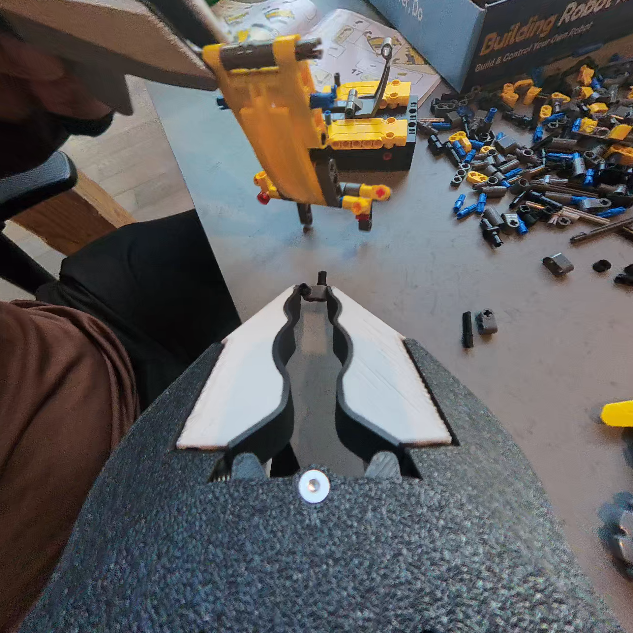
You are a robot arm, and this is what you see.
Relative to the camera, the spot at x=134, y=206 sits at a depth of 125.4 centimeters.
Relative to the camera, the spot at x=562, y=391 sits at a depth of 14.8 centimeters.
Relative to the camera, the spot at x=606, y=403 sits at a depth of 14.4 centimeters.
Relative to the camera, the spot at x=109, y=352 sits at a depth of 27.9 centimeters.
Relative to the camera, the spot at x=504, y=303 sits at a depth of 17.1 centimeters.
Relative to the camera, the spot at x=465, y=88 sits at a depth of 24.2 centimeters.
